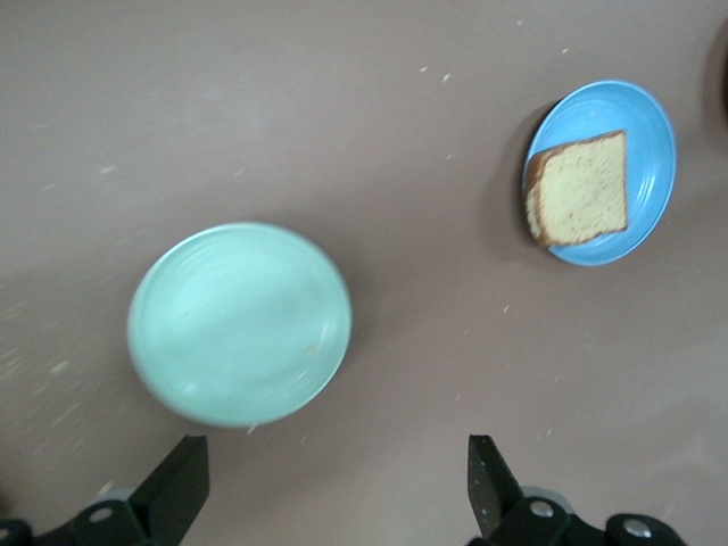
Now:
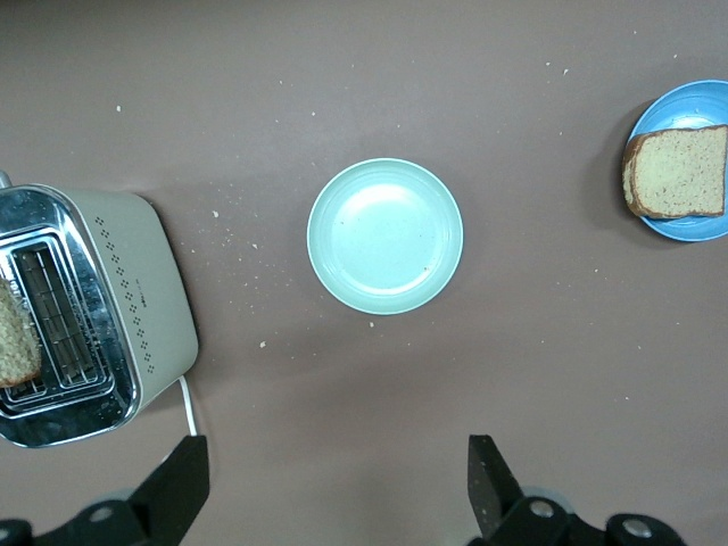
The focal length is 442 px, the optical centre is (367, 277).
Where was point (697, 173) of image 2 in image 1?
[600, 189]
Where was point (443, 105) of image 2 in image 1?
[295, 136]
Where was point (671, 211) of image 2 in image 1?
[579, 237]
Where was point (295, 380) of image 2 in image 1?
hidden
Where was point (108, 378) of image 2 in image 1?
out of view
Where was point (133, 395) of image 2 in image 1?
out of view
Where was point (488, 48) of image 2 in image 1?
[344, 53]
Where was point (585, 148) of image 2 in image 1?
[478, 171]
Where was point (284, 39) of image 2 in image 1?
[28, 57]
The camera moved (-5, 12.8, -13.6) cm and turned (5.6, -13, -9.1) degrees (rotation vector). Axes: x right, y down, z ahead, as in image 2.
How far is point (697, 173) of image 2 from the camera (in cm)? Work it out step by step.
In image 1: (600, 189)
Lens distortion: small
Corrected for the turn = (600, 189) rotated by (-5.6, 13, 9.1) degrees = (754, 275)
Parallax in y = 275 - 173 = 102 px
Pixels from centre = 275 - 277 = -2 px
Depth = (focal length × move down - pixels from centre × move ahead) / parallax = (442 × 12.8 - (-2) × (-13.6)) / 102 = (5657.6 - 27.2) / 102 = 5630.4 / 102 = 55.2 cm
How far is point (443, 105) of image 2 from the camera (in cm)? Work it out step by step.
In image 1: (295, 136)
Lens distortion: small
Corrected for the turn = (295, 136) rotated by (-5.6, 13, 9.1) degrees = (415, 182)
Parallax in y = 182 - 105 = 77 px
Pixels from centre = 182 - 277 = -95 px
Depth = (focal length × move down - pixels from centre × move ahead) / parallax = (442 × 12.8 - (-95) × (-13.6)) / 77 = (5657.6 - 1292) / 77 = 4365.6 / 77 = 56.7 cm
